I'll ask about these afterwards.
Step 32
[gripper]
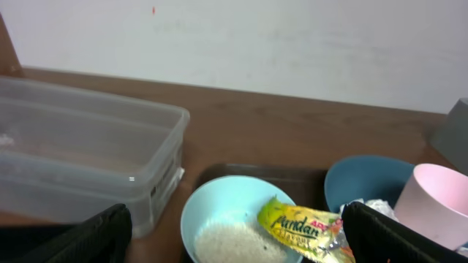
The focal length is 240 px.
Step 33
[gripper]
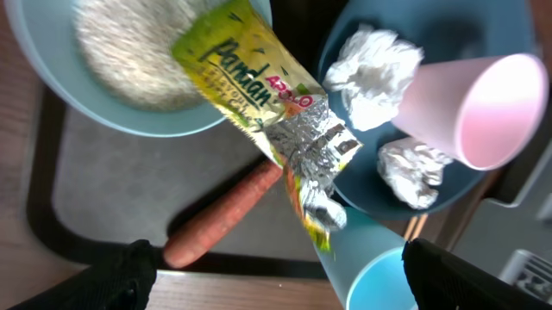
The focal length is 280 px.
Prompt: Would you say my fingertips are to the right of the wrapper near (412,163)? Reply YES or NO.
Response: NO

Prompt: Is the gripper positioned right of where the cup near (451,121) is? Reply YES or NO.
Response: NO

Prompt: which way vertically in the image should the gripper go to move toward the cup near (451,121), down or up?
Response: up

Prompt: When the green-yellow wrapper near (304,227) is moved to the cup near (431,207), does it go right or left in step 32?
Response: right

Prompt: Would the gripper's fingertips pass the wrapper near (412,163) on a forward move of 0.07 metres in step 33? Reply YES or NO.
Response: NO

